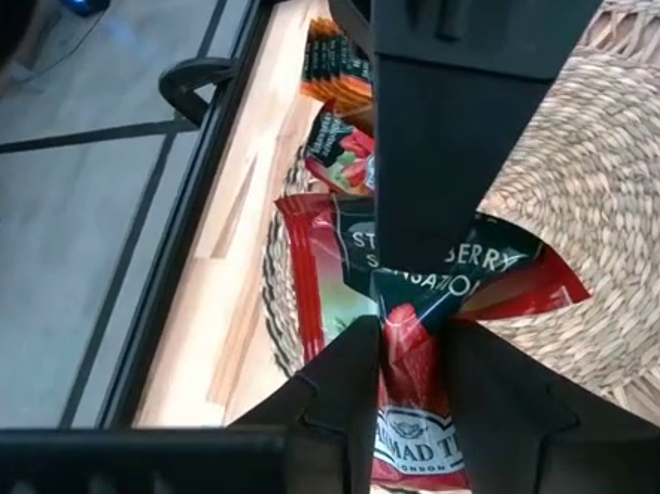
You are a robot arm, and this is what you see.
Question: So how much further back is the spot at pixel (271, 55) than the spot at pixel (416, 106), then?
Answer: 428 mm

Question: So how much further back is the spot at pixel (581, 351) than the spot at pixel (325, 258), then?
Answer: 144 mm

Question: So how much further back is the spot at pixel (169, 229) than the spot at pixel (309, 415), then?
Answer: 390 mm

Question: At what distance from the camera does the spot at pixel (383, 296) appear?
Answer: 96 mm

